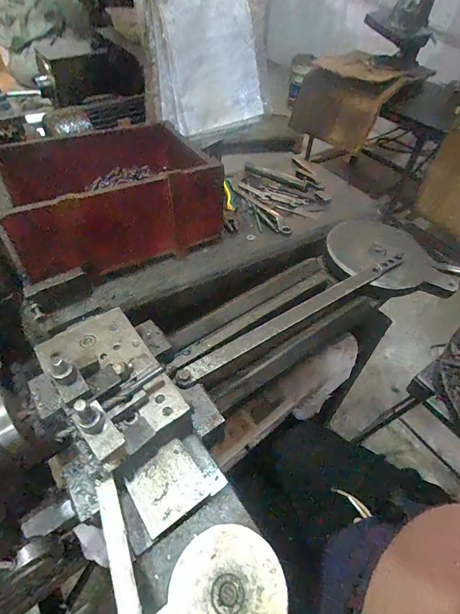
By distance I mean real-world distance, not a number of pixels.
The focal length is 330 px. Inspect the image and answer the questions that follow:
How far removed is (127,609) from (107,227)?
0.532m

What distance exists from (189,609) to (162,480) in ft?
0.349

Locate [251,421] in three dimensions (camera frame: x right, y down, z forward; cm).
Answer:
(3.7, 19.4, 56.6)

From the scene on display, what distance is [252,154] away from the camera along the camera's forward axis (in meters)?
0.877

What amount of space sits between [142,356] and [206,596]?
0.236 m

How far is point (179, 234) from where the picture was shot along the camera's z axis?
0.660 meters

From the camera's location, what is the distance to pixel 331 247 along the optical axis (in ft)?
1.977

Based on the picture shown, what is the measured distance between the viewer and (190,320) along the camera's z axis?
0.603 metres

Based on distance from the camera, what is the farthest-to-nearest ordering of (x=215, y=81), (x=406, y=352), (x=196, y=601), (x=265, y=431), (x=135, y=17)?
1. (x=406, y=352)
2. (x=215, y=81)
3. (x=135, y=17)
4. (x=265, y=431)
5. (x=196, y=601)

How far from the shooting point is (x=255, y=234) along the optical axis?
2.334ft

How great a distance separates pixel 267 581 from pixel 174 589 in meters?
0.081

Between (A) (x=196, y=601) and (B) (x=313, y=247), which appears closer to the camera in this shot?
(A) (x=196, y=601)

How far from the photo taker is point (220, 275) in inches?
25.83

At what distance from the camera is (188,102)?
0.806 metres

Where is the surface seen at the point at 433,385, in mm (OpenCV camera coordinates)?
(392, 151, 641)

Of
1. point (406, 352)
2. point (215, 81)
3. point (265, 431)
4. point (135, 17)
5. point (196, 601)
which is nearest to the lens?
point (196, 601)

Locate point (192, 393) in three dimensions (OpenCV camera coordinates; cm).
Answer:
(-4.8, 11.1, 43.2)

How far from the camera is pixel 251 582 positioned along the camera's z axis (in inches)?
11.38

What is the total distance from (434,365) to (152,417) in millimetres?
587

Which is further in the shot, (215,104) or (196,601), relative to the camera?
(215,104)

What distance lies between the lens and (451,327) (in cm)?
145.0

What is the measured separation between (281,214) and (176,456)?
567 millimetres

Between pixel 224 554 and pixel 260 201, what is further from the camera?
pixel 260 201
